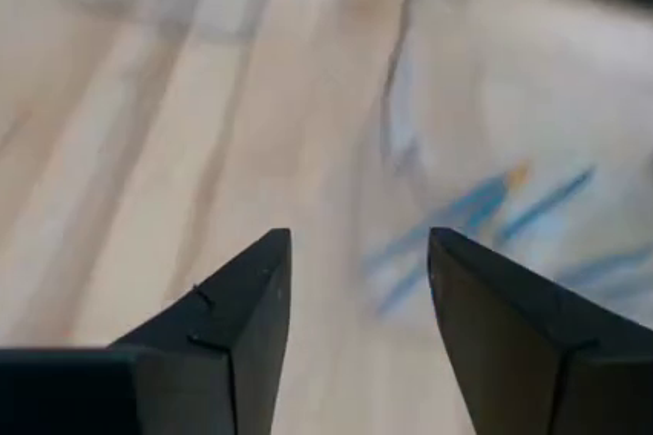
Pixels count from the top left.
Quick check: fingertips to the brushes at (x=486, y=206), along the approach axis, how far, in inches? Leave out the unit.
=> 7.9
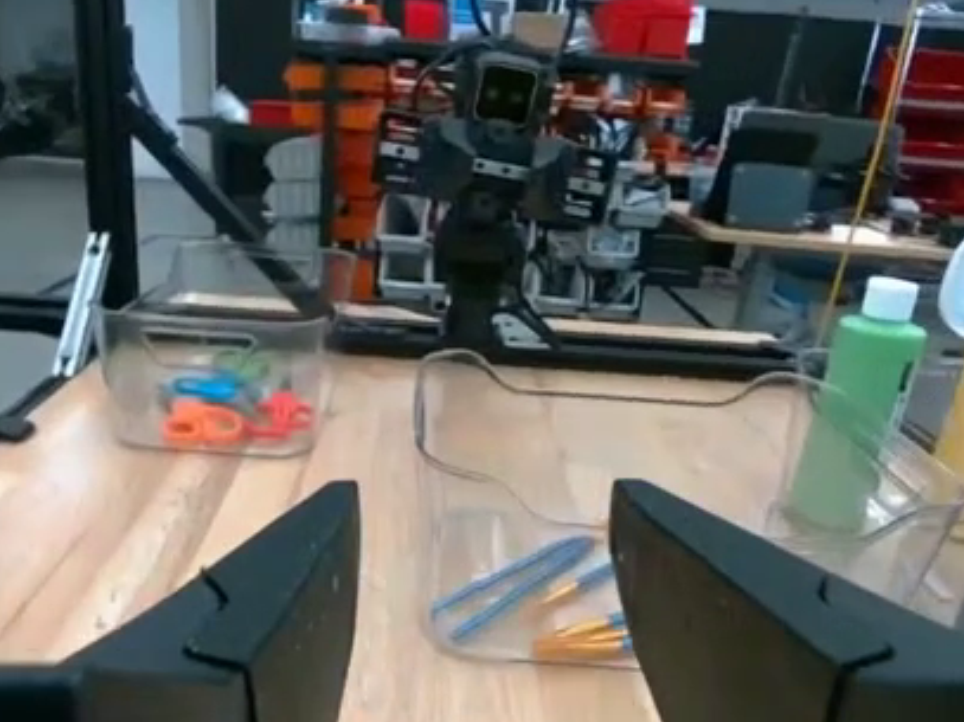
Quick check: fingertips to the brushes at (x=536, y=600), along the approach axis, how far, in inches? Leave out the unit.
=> 10.1
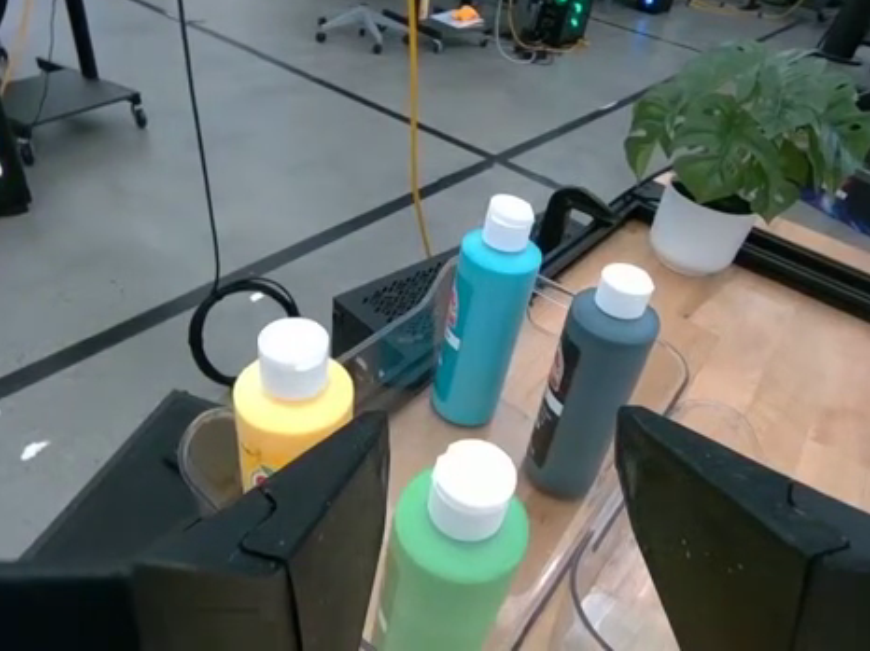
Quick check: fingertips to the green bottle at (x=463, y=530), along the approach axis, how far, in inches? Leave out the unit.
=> 2.6
